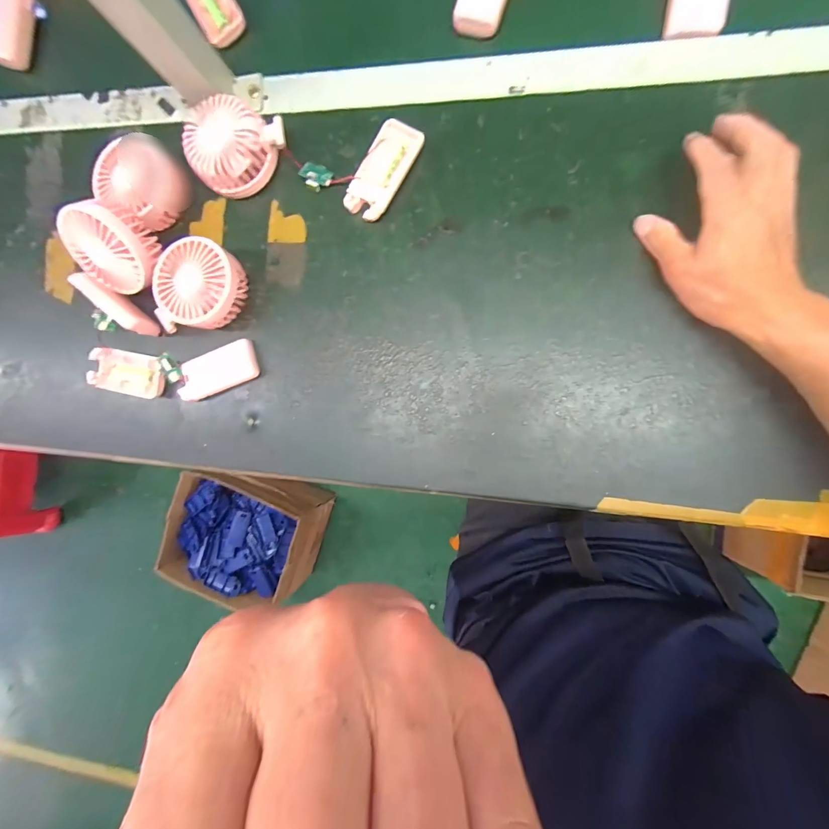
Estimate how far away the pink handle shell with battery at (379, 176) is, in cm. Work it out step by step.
Edge pixels: (406, 124), (354, 214)
Physical size ≈ 10.7 cm
Size in pixels = √((406 − 354)² + (214 − 124)²) = 104 px
Focal length ≈ 370 px
Depth = focal length × physical size / size in pixels = 370 × 10.7 / 104 = 38.1 cm
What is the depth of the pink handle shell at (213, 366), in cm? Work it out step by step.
Edge pixels: (177, 390), (257, 357)
Physical size ≈ 9.4 cm
Size in pixels = √((257 − 177)² + (390 − 357)²) = 87 px
Depth = focal length × physical size / size in pixels = 370 × 9.4 / 87 = 40.0 cm
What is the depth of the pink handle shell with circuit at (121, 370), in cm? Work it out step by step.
Edge pixels: (87, 372), (165, 386)
Physical size ≈ 9.0 cm
Size in pixels = √((165 − 87)² + (386 − 372)²) = 79 px
Depth = focal length × physical size / size in pixels = 370 × 9.0 / 79 = 42.2 cm
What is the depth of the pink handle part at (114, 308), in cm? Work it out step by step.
Edge pixels: (74, 273), (153, 336)
Physical size ≈ 10.9 cm
Size in pixels = √((153 − 74)² + (336 − 273)²) = 101 px
Depth = focal length × physical size / size in pixels = 370 × 10.9 / 101 = 39.9 cm
